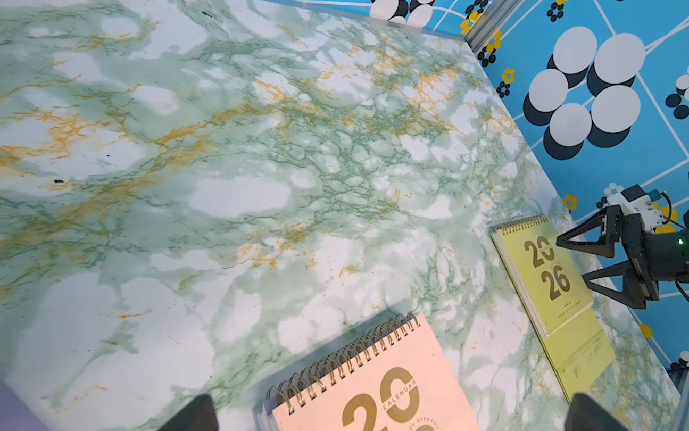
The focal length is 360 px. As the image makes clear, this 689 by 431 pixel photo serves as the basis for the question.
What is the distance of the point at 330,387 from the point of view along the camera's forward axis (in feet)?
0.86

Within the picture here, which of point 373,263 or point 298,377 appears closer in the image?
point 298,377

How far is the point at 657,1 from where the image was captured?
1.725 ft

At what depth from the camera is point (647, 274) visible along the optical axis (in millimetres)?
401

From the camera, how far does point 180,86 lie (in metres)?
0.35

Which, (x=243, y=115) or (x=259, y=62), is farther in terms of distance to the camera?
(x=259, y=62)

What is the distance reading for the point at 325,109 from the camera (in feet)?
1.40

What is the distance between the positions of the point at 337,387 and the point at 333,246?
0.12 m

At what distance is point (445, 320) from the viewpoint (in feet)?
1.22

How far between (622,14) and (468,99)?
11.68 inches

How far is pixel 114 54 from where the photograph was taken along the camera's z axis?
332mm

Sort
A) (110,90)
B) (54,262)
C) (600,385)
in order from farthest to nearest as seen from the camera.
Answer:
(600,385) → (110,90) → (54,262)

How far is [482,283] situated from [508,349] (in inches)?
2.96

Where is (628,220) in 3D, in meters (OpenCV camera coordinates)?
(0.366, 0.007, 0.421)

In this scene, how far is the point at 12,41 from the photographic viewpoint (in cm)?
29.7

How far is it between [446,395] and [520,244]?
255 millimetres

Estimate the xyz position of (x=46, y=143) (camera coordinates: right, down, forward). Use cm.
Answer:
(-20.7, -4.8, 27.6)

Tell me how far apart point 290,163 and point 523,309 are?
334mm

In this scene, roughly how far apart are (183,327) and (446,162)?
37.8cm

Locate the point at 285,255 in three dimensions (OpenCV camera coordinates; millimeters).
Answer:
(-49, 32, 321)

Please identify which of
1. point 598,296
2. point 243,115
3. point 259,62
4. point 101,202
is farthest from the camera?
point 598,296

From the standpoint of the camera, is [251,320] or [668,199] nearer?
[251,320]

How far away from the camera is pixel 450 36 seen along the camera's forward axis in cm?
70.0
